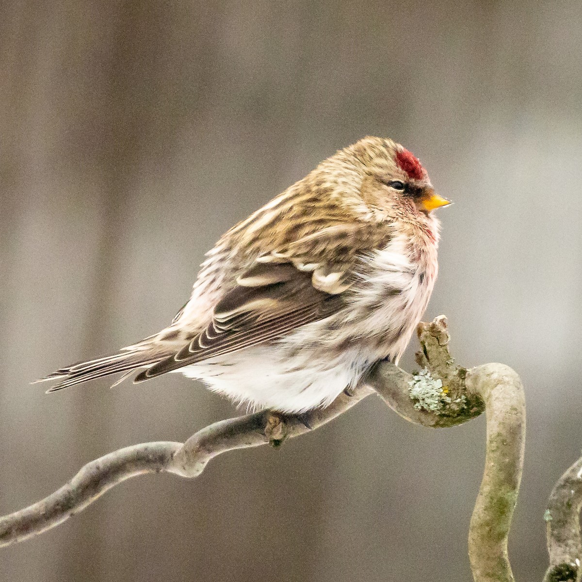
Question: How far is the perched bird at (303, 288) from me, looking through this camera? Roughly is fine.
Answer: about 9 inches

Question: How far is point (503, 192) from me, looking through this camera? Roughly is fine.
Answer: about 10 inches

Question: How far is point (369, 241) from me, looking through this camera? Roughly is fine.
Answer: about 10 inches

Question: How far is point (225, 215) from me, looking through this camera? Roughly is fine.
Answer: about 11 inches

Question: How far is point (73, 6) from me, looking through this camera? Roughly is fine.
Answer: about 11 inches

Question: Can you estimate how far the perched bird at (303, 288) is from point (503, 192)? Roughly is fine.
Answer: about 3 inches

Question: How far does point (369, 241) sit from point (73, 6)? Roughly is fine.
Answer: about 5 inches

